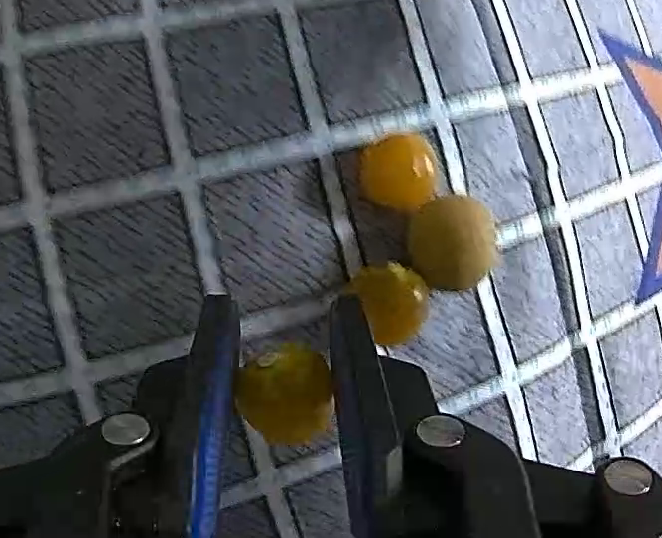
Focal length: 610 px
How much extra depth does the spot at (603,104) have over the spot at (337,319)? Use cm. Answer in a sentence.
=> The gap is 10.2 centimeters.
How far is the yellow tomato at (284,390) to the spot at (186,304)? Use cm. Tell me briefly.
=> Just about 4.8 centimeters.
What is the distance between the spot at (128,240) and the spot at (337,319), measured point to point? Use cm. Answer in a sentence.
=> I'd say 6.9 centimeters.
How far does the yellow tomato at (284,390) lie from the point of view of this shot? Use cm. Answer in a sentence.
=> It's 12.5 centimeters away.
